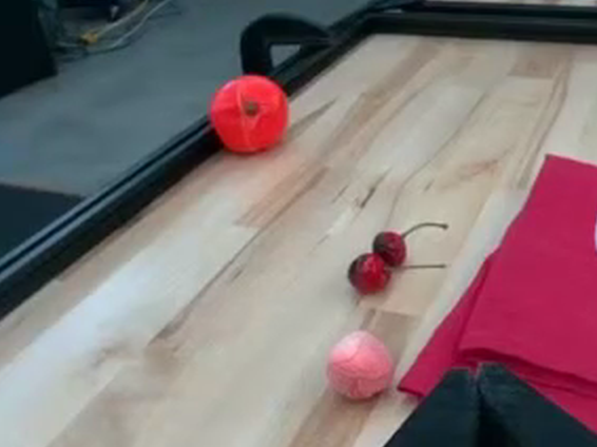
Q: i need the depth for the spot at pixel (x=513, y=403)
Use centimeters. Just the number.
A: 8.5
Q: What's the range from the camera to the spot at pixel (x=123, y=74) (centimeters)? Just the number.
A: 362.3
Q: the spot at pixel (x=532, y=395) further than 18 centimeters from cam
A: No.
